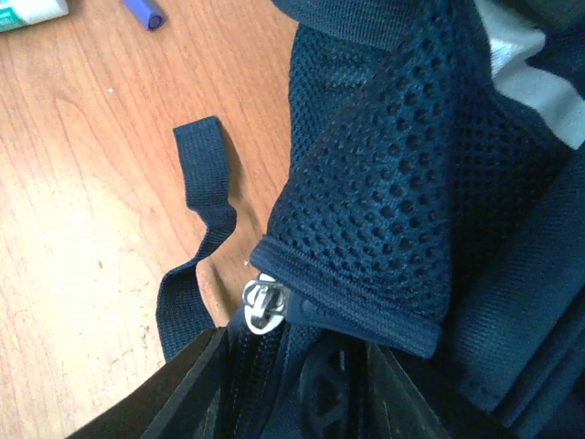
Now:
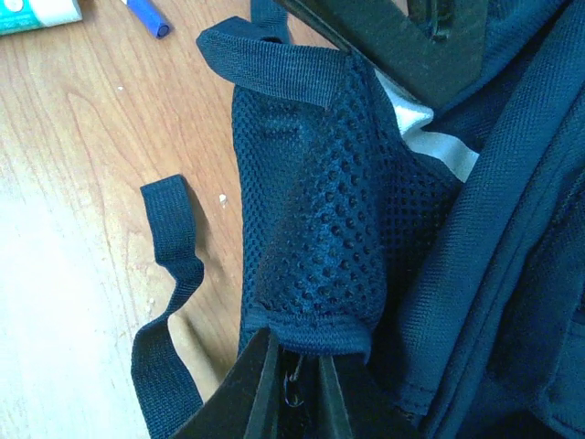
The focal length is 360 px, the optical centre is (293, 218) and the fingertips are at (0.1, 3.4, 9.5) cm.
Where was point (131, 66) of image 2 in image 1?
[121, 65]
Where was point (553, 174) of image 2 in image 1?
out of view
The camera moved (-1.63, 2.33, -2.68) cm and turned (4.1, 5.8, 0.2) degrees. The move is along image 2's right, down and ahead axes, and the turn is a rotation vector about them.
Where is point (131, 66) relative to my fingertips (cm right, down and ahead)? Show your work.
Same point in image 1: (121, 65)
Lens distortion: small
With the camera's turn undone = (121, 65) rotated by (-4.1, -5.8, -0.2) degrees = (79, 88)
Shift in x = 79 − 131 = -52 px
Pixels from centre = 79 − 293 = -214 px
Depth = (focal length × move right − pixels from centre × move ahead) ÷ shift = (360 × (-1.63) − (-214) × (-2.68)) ÷ (-52) = (-586.8 − 573.52) ÷ (-52) = -1160.32 ÷ (-52) = 22.3 cm
Right of the camera ≈ -10.2 cm
Down from the camera ≈ -9.6 cm
Offset = (right, down, depth) − fingertips = (-10.2, -9.6, 22.3) − (0.1, 3.4, 9.5) = (-10.3, -13.0, 12.8) cm
If I closed now, would that point be between the fingertips? no
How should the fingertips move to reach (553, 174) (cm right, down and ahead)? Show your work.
Same point in image 1: out of view, so can't triangulate
Estimated depth ≈ 10.4 cm
Right of the camera = (x − centre x) × depth ÷ focal length = (553 − 293) × 10.4 ÷ 360 = 7.5 cm
Down from the camera = (y − centre y) × depth ÷ focal length = (174 − 218) × 10.4 ÷ 360 = -1.3 cm
Offset = (right, down, depth) − fingertips = (7.5, -1.3, 10.4) − (0.1, 3.4, 9.5) = (7.4, -4.7, 0.9) cm
If I closed now, would that point be between the fingertips? no
